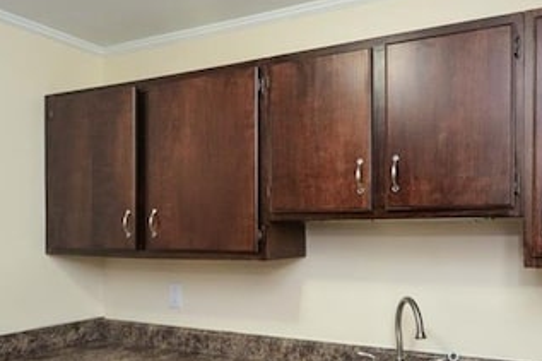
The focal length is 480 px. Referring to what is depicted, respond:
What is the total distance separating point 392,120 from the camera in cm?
164

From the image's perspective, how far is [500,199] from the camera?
4.61 ft

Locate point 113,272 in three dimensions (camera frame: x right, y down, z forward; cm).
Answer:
(-86, 53, 286)

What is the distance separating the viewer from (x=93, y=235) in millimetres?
2435

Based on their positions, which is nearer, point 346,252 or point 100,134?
point 346,252

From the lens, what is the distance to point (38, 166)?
2.68m

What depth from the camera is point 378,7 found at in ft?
6.86

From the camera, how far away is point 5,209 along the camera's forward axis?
2530mm

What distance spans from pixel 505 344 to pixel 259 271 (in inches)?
45.6

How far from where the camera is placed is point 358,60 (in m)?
1.75

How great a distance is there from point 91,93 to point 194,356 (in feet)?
4.37

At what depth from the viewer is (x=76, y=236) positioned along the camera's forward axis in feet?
8.23

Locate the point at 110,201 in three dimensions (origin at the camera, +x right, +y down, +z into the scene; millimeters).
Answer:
(-709, 108, 2367)

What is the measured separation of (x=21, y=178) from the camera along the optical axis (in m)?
2.60

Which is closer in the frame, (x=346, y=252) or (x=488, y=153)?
(x=488, y=153)

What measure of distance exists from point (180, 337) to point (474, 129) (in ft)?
5.89

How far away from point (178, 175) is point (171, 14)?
82 centimetres

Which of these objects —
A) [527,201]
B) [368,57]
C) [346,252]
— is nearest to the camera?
[527,201]

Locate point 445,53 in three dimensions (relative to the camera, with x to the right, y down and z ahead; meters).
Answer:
(0.57, -0.41, 1.56)

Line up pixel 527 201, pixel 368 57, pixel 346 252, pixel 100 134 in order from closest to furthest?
1. pixel 527 201
2. pixel 368 57
3. pixel 346 252
4. pixel 100 134

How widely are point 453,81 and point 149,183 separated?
1.37 m

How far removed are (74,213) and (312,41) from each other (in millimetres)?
1393

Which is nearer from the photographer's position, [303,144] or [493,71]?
[493,71]
